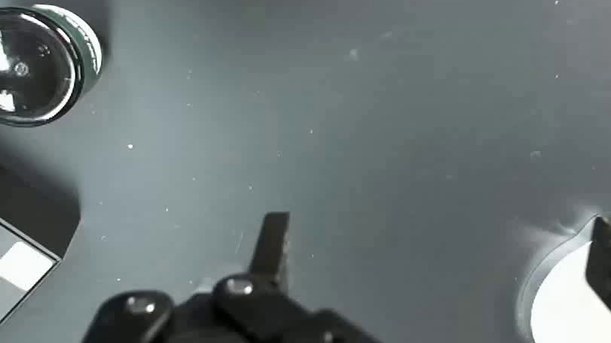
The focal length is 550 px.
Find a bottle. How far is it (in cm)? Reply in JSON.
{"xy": [18, 68], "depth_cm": 29.1}
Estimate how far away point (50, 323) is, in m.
0.451
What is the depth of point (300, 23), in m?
0.434
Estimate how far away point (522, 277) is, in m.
0.560
